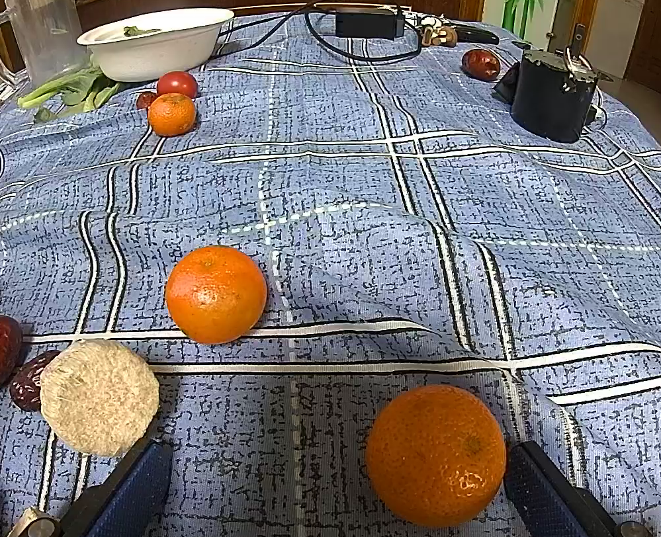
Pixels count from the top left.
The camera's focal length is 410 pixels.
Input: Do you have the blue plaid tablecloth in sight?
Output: Yep.
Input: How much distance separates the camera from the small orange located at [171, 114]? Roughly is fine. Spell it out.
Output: Nine inches.
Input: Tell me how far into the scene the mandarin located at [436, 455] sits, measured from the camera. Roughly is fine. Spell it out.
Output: Three inches.
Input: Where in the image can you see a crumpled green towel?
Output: Not found.
